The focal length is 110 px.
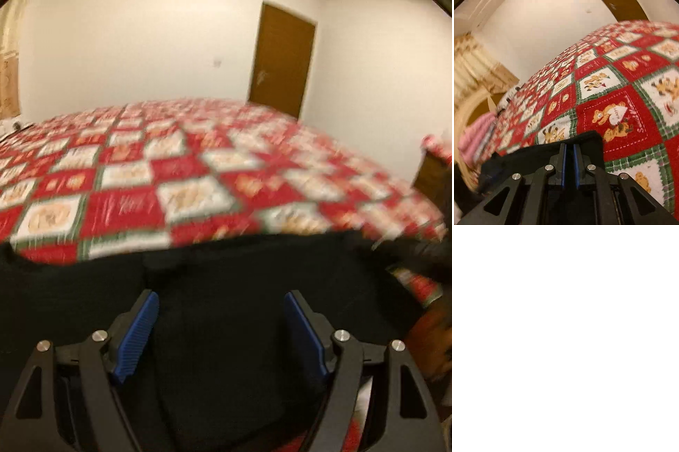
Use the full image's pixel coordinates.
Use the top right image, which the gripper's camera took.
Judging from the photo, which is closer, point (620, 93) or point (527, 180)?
point (527, 180)

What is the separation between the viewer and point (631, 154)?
0.08 metres

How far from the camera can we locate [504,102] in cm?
112.8

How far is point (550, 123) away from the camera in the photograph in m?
0.20

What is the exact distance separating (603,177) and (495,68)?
2.15 m

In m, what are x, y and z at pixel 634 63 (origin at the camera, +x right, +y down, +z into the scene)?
(0.125, -0.093, 0.153)

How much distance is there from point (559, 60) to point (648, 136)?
806mm

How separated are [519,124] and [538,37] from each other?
2165 mm

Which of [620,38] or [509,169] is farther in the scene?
[620,38]

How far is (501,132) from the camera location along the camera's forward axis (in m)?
0.52

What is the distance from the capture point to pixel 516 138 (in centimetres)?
29.0

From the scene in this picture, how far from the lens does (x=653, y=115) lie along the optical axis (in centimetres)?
8.7

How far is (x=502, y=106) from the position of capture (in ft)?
3.59

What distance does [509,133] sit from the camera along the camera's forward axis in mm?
366

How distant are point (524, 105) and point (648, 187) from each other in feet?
1.73

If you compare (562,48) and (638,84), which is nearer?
(638,84)

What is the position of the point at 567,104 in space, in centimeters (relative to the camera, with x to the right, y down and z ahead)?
(0.2, -1.5, 20.3)
